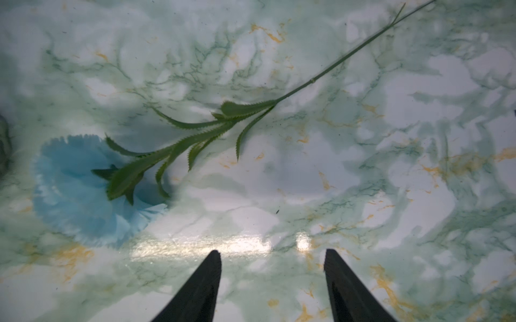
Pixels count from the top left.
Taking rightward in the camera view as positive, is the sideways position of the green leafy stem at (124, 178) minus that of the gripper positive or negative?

Negative

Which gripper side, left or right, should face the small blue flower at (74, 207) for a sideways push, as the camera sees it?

Left

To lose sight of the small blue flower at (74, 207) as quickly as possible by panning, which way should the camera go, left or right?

Right

